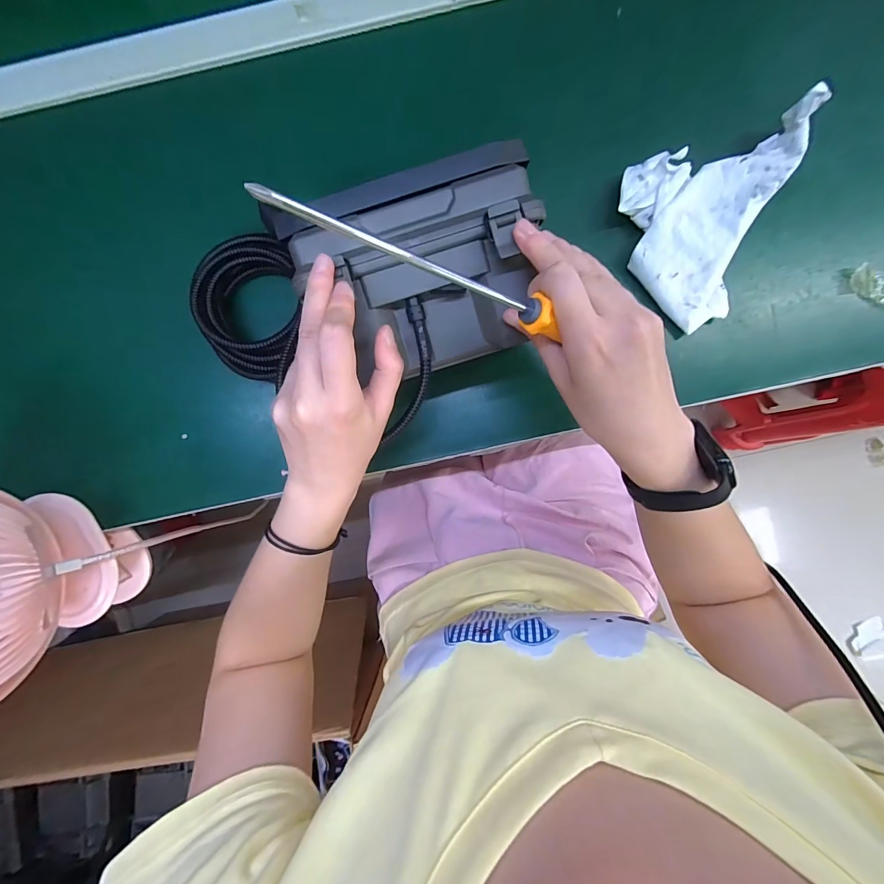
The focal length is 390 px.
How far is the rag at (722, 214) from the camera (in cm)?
34.3
